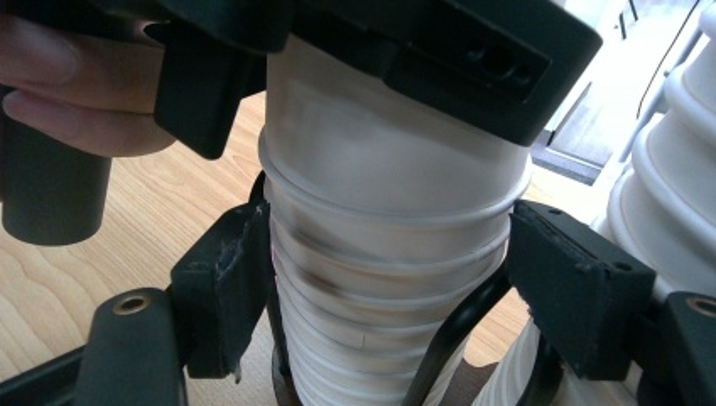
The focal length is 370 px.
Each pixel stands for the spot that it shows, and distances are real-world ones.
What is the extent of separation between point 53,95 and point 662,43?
3.78 meters

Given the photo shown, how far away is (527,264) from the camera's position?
8.3 cm

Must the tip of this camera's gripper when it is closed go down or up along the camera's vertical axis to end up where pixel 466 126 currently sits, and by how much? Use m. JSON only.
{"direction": "up", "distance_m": 0.024}

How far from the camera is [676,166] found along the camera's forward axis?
0.238 feet

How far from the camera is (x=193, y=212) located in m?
0.30

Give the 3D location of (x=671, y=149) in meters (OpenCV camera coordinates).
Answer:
(0.064, -0.011, 0.074)

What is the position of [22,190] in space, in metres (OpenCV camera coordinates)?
(-0.102, -0.004, 0.111)

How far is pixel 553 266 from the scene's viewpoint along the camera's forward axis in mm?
75

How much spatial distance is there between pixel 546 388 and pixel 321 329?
0.194ft

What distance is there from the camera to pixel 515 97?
0.241 feet

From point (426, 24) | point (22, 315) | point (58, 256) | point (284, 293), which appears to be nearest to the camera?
point (426, 24)

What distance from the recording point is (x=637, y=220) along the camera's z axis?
0.223 feet

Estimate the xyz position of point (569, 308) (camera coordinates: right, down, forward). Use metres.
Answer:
(0.041, 0.021, 0.071)

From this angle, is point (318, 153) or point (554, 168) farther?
point (554, 168)

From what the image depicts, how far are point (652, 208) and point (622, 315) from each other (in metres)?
0.03

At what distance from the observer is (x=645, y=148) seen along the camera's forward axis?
8.1 centimetres

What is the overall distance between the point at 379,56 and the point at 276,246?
0.187ft

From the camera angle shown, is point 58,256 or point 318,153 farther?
point 58,256

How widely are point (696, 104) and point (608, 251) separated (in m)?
0.03

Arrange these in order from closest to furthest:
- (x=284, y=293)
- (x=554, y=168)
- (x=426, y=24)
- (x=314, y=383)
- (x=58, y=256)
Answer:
(x=426, y=24)
(x=284, y=293)
(x=314, y=383)
(x=58, y=256)
(x=554, y=168)

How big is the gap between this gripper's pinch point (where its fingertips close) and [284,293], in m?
0.04

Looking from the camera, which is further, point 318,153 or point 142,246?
point 142,246

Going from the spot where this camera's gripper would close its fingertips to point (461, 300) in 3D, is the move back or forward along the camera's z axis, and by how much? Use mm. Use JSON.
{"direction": "back", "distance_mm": 19}

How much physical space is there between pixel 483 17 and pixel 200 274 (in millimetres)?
69

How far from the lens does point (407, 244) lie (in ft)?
0.26

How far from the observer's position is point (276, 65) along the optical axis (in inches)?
3.65

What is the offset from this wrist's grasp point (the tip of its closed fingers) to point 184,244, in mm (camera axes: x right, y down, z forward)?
(-140, 25, 166)
